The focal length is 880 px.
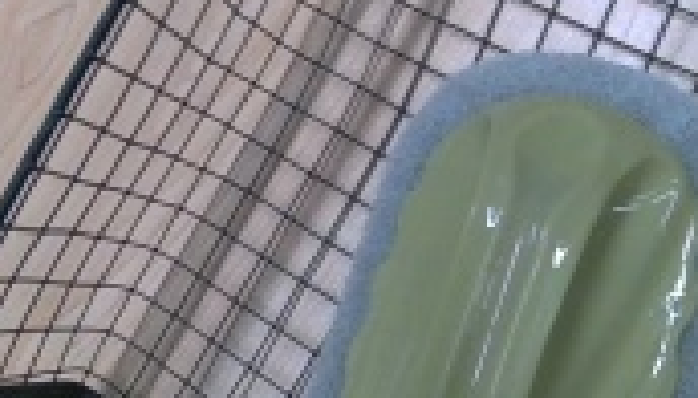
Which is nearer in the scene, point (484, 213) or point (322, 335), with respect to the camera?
point (484, 213)

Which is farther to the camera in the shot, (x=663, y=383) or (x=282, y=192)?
(x=282, y=192)

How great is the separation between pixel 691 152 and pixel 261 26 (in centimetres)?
11.6

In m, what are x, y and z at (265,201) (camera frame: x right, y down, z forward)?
(-0.023, 0.001, 0.237)

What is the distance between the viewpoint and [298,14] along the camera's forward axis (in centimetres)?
24.3

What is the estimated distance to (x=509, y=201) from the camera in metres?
0.17

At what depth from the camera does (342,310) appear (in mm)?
206

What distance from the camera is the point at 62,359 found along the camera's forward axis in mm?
245

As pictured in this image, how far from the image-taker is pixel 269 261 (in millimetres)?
234

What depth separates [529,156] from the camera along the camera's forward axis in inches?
6.94

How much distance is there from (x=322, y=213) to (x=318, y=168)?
1.2cm

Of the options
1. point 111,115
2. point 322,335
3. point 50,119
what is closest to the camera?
point 50,119

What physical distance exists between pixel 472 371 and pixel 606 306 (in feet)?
0.10

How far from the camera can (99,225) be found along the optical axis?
249mm

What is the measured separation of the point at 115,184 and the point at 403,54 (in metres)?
0.09

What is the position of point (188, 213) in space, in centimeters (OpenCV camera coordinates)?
(-4.5, 0.4, 24.2)

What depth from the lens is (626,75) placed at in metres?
0.20
